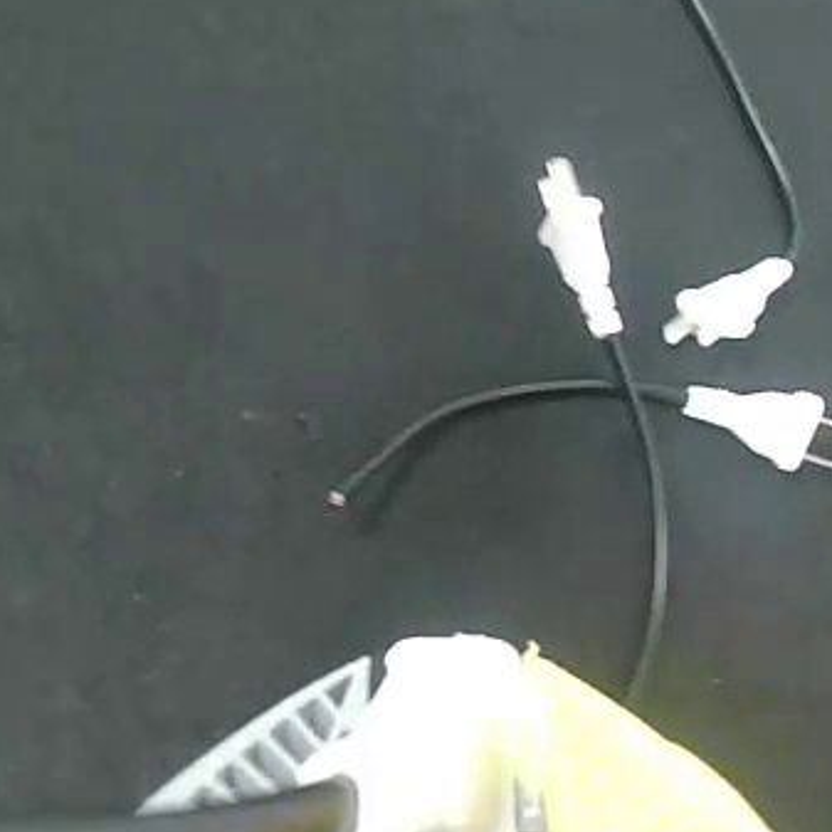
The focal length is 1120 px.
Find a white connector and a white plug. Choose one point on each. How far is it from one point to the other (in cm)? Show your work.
White connector: pixel (569, 230), depth ≈ 33.9 cm
White plug: pixel (724, 309), depth ≈ 35.9 cm
Gap in the image plane ≈ 5.5 cm
Depth gap = 35.9 − 33.9 = 2.0 cm
Total distance = √(gap in the image plane² + depth gap²) = √(5.5² + 2.0²) = 5.9 cm
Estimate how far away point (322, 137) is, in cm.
33.0
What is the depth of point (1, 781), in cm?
26.0
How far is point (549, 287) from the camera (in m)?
0.347
